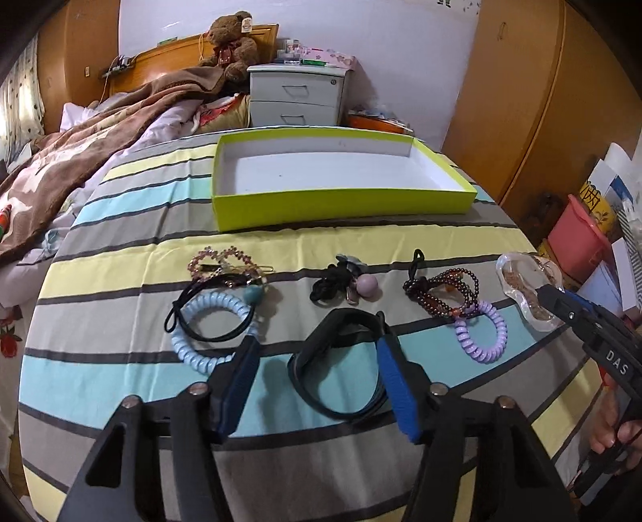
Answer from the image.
Report the depth value at the spot at pixel x=321, y=436. Tell me briefly. -> Estimated at 4.2 inches.
Report the depth value at the spot at pixel x=239, y=355. Tell me briefly. -> Estimated at 3.8 inches.
Report the depth value at the spot at pixel x=324, y=307. Tell me briefly. -> Estimated at 6.2 inches.
